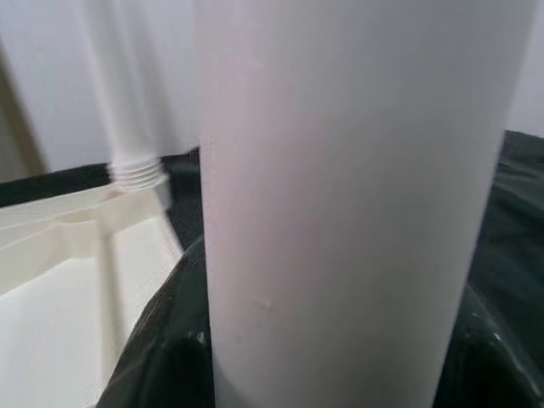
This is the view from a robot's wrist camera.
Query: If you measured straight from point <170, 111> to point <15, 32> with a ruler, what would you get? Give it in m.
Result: The distance is about 0.185 m.
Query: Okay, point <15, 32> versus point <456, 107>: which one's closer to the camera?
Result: point <456, 107>
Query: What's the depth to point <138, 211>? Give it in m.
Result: 0.362 m or so.
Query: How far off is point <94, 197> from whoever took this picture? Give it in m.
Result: Around 0.361 m.
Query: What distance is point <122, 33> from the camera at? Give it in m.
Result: It's 0.393 m away.
